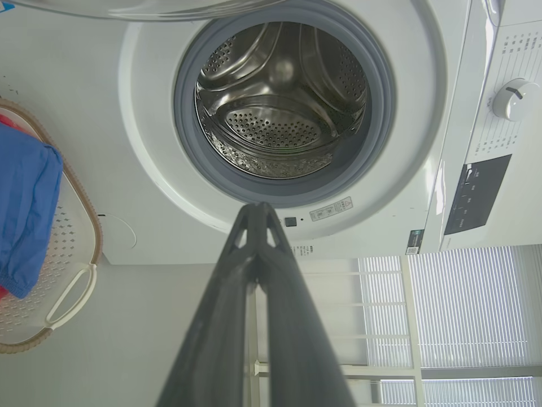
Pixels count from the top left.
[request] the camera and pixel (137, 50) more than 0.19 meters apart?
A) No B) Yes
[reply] B
